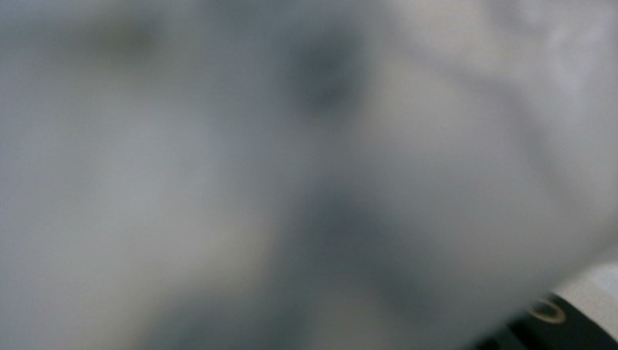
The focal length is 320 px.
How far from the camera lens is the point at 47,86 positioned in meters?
0.199

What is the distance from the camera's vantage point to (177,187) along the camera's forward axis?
16.9 cm

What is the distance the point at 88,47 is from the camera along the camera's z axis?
0.653ft

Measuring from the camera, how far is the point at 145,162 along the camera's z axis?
176mm
